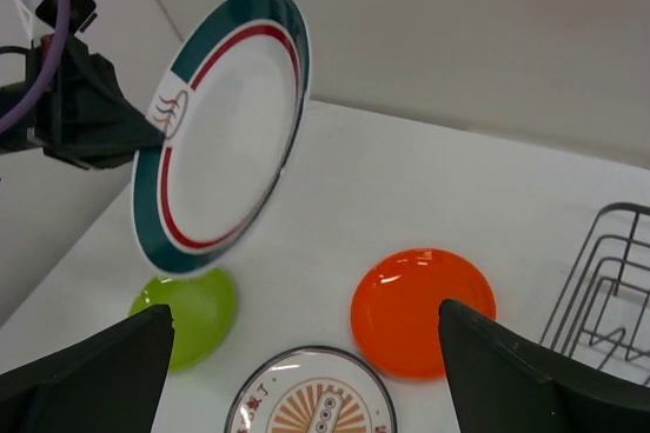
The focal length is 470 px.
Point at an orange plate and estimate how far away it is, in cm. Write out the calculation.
Pixel: (398, 298)
Edge pixels: (370, 362), (464, 259)
Size in the image = √((464 − 370)² + (362 − 259)²) = 139 px
True size ≈ 15.2 cm
Depth = focal length × true size / size in the image = 470 × 15.2 / 139 = 51.4 cm
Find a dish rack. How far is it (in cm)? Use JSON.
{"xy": [623, 315], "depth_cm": 44.4}
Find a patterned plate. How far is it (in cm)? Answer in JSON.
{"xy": [312, 425], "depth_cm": 47.2}
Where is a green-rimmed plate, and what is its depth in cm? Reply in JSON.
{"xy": [231, 95], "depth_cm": 33.4}
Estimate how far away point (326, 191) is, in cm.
64.0
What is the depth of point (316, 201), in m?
0.634
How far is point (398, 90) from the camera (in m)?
0.641
